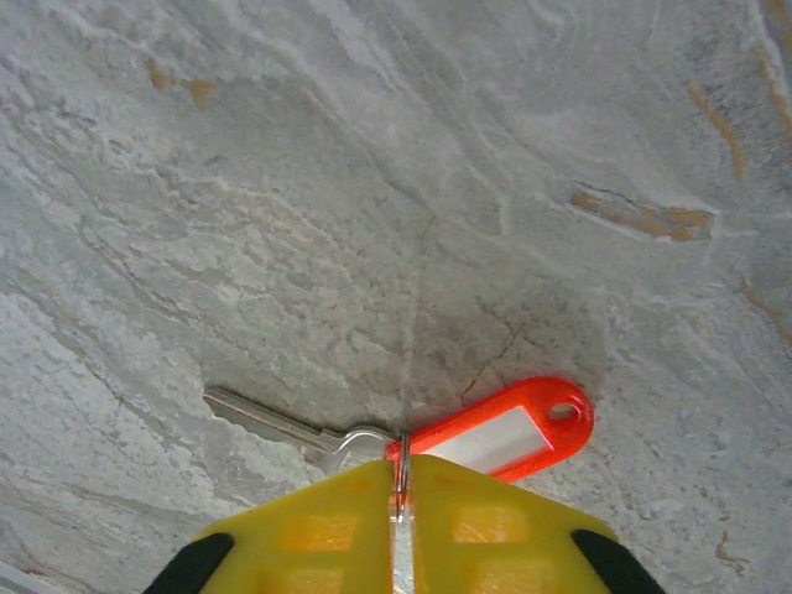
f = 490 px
Operator: To drag the red key tag at [524, 430] toward the centre of the photo, which way should it be pulled, left or right?
Robot: left
Operator: In image pixel coordinates, with x growing rightward, does the red key tag at [524, 430] have a smaller x value than the silver key at [339, 451]?
Robot: no
